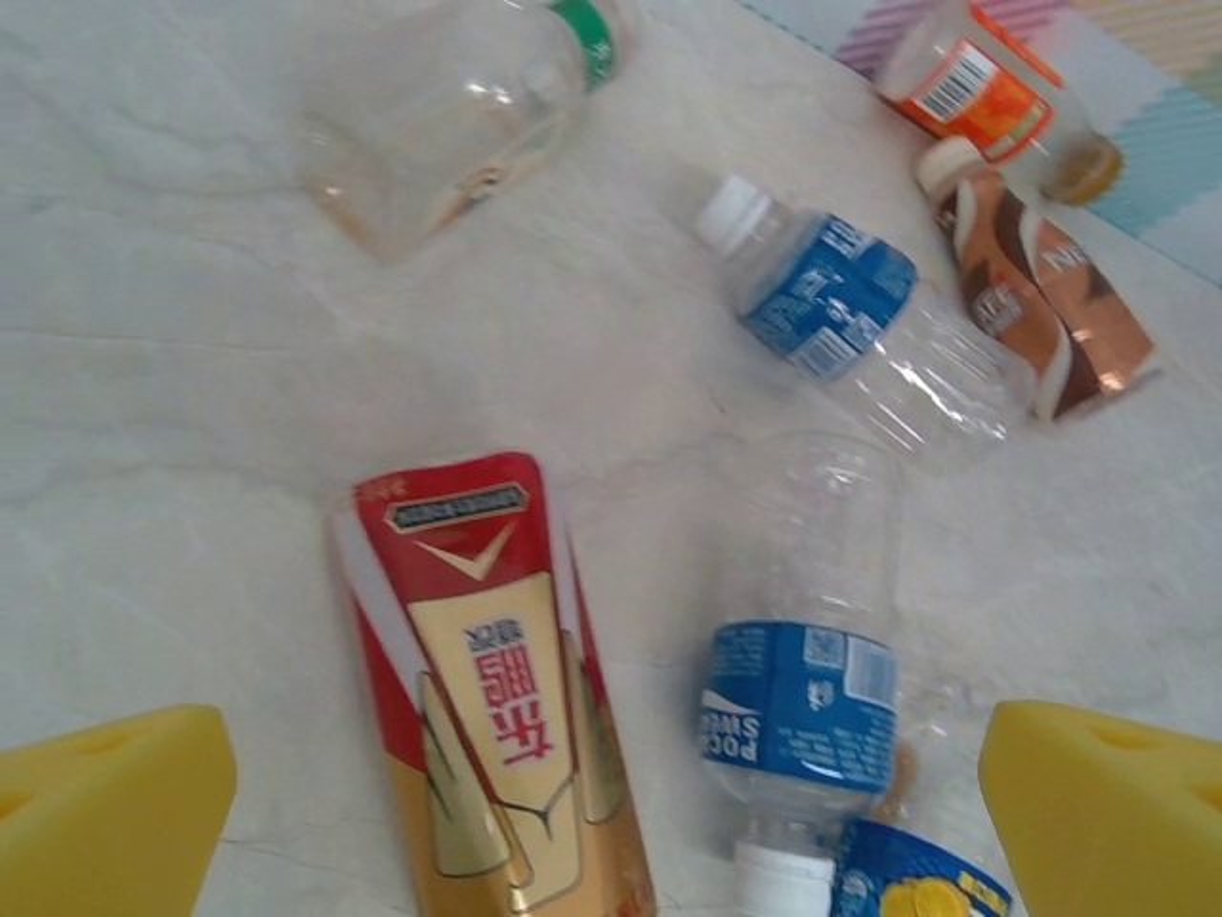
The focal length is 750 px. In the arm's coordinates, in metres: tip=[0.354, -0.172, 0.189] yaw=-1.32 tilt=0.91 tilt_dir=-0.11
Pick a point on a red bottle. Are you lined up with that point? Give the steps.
Red bottle: pixel (501, 690)
Where the gripper would land if it went straight down: (421, 754)
Offset right in the image ≈ 0.017 m
Offset up in the image ≈ 0.015 m
Image right, in the arm's axes = (cos(yaw), sin(yaw)) = (cos(-1.32), sin(-1.32)) = (0.248, -0.969)
Image up, in the arm's axes = (-sin(yaw), cos(yaw)) = (0.969, 0.248)
Move = offset right * image right + offset up * image up = 0.017 * (0.248, -0.969) + 0.015 * (0.969, 0.248) = (0.019, -0.013) m
New position = tip + move = (0.354, -0.172) + (0.019, -0.013) = (0.373, -0.185) m
Distance to move = sqrt(0.019^2 + (-0.013)^2) = 0.023 m
Lined up (within 0.02 m)? 0.023 >= 0.02, so no
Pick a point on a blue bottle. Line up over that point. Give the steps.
Blue bottle: pixel (802, 709)
Where the gripper would land if it went straight down: (421, 754)
Offset right in the image ≈ 0.115 m
Offset up in the image ≈ 0.012 m
Image right, in the arm's axes = (cos(yaw), sin(yaw)) = (cos(-1.32), sin(-1.32)) = (0.248, -0.969)
Image up, in the arm's axes = (-sin(yaw), cos(yaw)) = (0.969, 0.248)
Move = offset right * image right + offset up * image up = 0.115 * (0.248, -0.969) + 0.012 * (0.969, 0.248) = (0.040, -0.108) m
New position = tip + move = (0.354, -0.172) + (0.040, -0.108) = (0.394, -0.280) m
Distance to move = sqrt(0.040^2 + (-0.108)^2) = 0.115 m
Already lined up (within 0.02 m)? 0.115 >= 0.02, so no
